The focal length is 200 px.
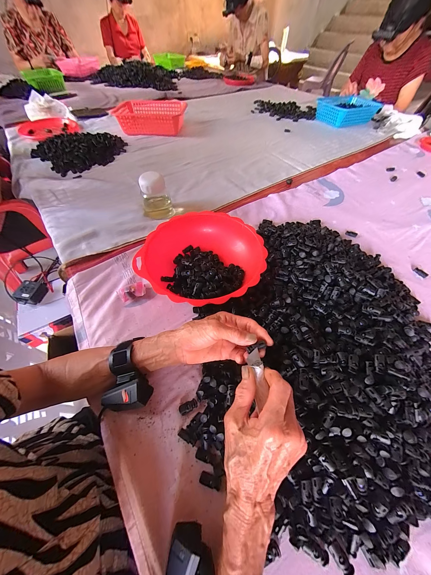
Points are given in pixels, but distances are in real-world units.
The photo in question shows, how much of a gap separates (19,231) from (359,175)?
1232 millimetres

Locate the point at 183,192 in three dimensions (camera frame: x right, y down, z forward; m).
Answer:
(-0.100, -0.299, 0.637)

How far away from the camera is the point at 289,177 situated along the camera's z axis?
700mm

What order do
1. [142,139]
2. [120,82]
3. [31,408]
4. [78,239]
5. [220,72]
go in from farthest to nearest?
[220,72] > [120,82] > [142,139] > [78,239] > [31,408]

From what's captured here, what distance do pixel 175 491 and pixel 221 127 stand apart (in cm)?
116.0

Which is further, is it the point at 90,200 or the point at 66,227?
the point at 90,200

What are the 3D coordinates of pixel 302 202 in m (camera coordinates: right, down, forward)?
(0.265, -0.260, 0.616)

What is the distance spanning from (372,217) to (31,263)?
1559 mm

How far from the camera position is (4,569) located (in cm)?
17.0

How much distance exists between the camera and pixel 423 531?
0.778 ft

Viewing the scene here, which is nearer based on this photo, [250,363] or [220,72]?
[250,363]

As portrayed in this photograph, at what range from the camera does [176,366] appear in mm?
343

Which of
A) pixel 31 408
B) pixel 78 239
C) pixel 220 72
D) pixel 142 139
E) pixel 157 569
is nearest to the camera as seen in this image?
pixel 157 569

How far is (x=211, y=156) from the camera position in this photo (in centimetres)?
78.1

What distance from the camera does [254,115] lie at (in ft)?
3.541

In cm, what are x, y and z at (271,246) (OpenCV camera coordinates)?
(12.7, -9.5, 46.1)

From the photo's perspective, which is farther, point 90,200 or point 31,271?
point 31,271

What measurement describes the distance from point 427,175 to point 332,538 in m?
1.069

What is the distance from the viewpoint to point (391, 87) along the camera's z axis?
3.810ft

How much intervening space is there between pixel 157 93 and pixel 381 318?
1.685 meters

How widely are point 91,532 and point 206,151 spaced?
39.52 inches

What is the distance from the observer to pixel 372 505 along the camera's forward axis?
23.1 centimetres

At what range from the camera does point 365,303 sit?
355 millimetres
